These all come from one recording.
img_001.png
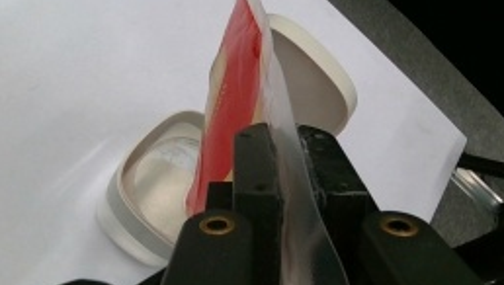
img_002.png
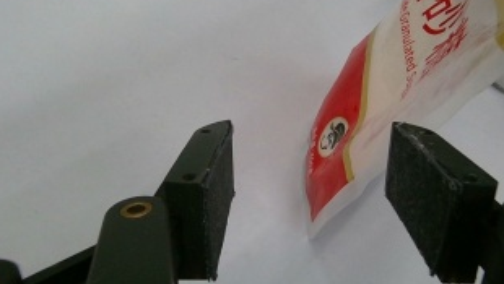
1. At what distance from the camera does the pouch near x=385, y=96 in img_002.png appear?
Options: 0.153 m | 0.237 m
0.153 m
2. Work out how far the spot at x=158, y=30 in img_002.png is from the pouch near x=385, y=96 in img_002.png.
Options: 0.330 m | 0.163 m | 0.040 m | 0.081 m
0.163 m
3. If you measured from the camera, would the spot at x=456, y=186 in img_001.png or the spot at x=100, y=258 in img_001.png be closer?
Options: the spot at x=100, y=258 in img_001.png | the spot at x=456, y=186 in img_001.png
the spot at x=100, y=258 in img_001.png
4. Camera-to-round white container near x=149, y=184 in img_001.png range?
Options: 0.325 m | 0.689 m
0.325 m
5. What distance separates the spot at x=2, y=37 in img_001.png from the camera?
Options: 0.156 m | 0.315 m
0.315 m
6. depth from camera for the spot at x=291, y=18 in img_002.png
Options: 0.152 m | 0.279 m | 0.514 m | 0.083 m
0.279 m
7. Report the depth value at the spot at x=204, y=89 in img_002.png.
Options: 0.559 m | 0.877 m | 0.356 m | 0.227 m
0.227 m
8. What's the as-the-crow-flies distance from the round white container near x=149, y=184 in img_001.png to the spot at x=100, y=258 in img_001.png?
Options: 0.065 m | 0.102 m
0.065 m
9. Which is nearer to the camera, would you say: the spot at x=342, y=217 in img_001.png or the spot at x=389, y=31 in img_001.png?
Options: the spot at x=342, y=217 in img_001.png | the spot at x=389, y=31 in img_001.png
the spot at x=342, y=217 in img_001.png
